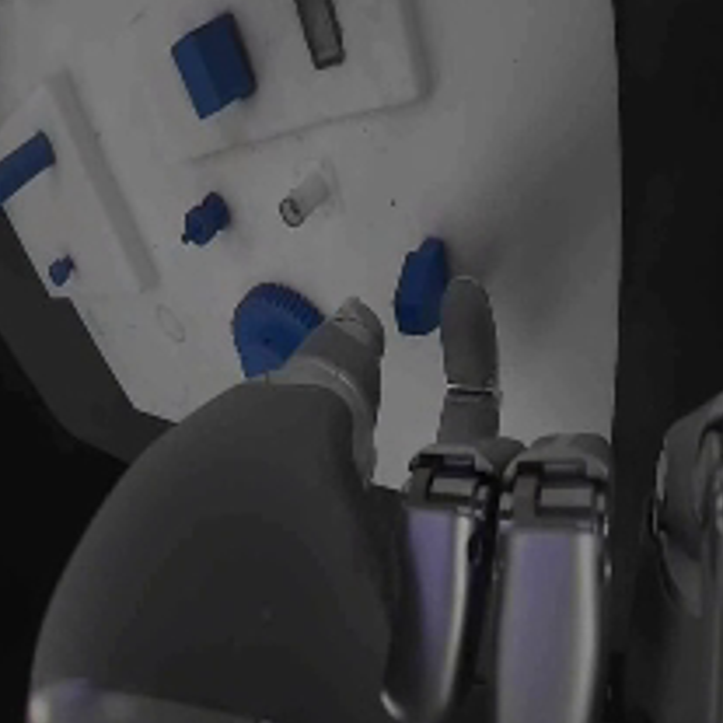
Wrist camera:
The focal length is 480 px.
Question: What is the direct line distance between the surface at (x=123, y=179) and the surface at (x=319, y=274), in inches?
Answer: It comes to 4.6 inches.

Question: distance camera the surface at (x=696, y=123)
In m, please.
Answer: Depth: 0.097 metres.

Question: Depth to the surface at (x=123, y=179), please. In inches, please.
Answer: Maybe 8.5 inches.

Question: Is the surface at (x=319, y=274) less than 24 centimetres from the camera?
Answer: Yes

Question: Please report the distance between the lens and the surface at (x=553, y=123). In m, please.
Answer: Estimated at 0.114 metres.

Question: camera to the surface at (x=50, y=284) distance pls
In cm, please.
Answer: Maybe 30.4 centimetres.

